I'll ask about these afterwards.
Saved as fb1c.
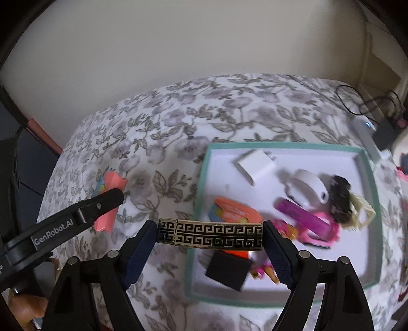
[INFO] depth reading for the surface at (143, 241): 8 centimeters.
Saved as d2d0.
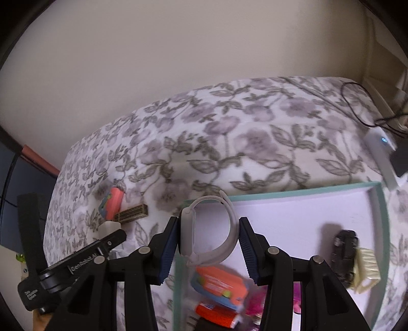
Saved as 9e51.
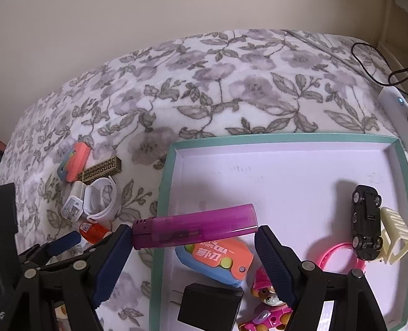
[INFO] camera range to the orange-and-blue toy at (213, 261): 15 centimeters.
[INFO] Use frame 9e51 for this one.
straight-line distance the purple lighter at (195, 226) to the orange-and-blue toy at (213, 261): 6 centimeters.
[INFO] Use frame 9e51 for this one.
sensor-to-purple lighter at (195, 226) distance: 11 centimeters.
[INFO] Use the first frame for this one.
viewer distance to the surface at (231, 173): 25 centimeters.
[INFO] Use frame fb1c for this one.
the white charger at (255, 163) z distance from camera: 22 centimeters.
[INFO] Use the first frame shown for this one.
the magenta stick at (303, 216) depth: 17 centimeters.
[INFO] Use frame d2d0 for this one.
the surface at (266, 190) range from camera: 21 centimeters.
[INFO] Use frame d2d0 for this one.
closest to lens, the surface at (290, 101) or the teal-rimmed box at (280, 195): The teal-rimmed box at (280, 195).
